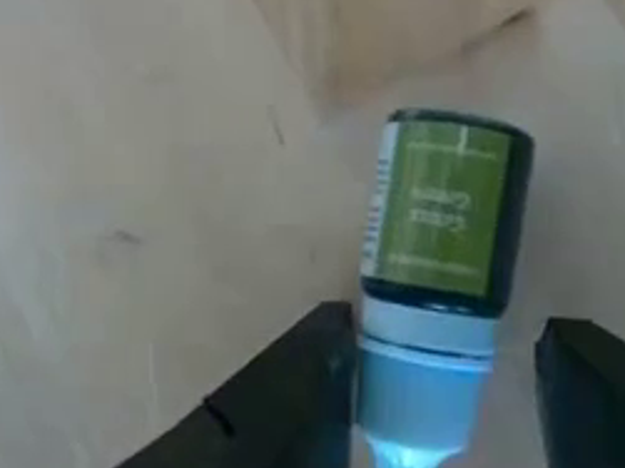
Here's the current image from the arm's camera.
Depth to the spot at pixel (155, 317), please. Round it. 0.12 meters
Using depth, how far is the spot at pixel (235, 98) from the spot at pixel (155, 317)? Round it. 0.03 meters
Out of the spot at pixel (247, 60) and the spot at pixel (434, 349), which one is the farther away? the spot at pixel (247, 60)
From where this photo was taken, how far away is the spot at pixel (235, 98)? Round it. 0.12 meters
